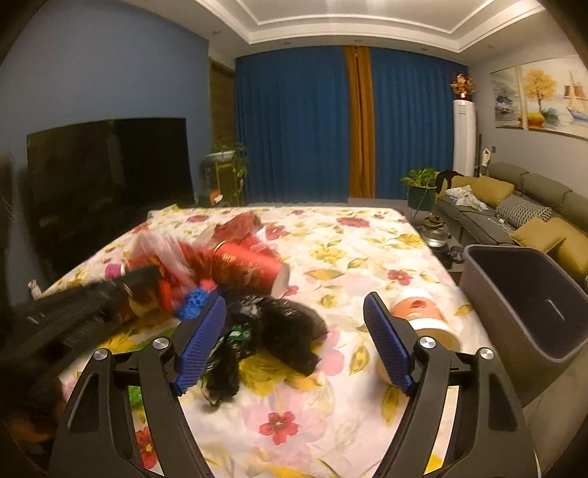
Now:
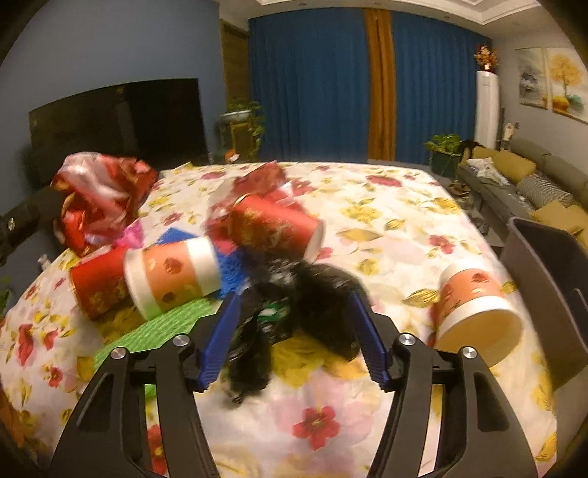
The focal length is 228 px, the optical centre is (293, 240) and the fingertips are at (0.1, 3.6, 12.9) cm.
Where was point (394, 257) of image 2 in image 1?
[353, 291]
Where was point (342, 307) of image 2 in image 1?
[300, 333]
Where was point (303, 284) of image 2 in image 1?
[266, 314]
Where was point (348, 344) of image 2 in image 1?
[305, 362]
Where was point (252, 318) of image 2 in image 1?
[224, 337]
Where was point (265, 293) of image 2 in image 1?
[237, 321]
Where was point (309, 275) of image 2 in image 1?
[271, 307]
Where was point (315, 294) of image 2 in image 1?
[277, 322]
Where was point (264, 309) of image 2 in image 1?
[233, 331]
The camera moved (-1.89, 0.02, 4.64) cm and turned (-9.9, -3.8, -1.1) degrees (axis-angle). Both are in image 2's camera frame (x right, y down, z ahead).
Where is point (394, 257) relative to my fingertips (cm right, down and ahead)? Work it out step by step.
Same point in image 1: (353, 291)
Lens distortion: too large to triangulate
Depth ≈ 24.3 cm
Right of the camera ≈ 11.6 cm
Down from the camera ≈ 1.9 cm
Offset = (right, down, depth) − fingertips = (11.6, 1.9, 24.3) − (0.1, 3.6, 12.9) = (11.5, -1.7, 11.4) cm
Is that point where the fingertips would close? no
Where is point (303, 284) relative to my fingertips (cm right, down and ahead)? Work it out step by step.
Same point in image 1: (266, 314)
Lens distortion: too large to triangulate
Depth ≈ 15.7 cm
Right of the camera = (x − centre x) × depth ÷ focal length = (303 − 293) × 15.7 ÷ 228 = 0.7 cm
Down from the camera = (y − centre y) × depth ÷ focal length = (284 − 240) × 15.7 ÷ 228 = 3.0 cm
Offset = (right, down, depth) − fingertips = (0.7, 3.0, 15.7) − (0.1, 3.6, 12.9) = (0.6, -0.6, 2.8) cm
Is that point where the fingertips would close? no
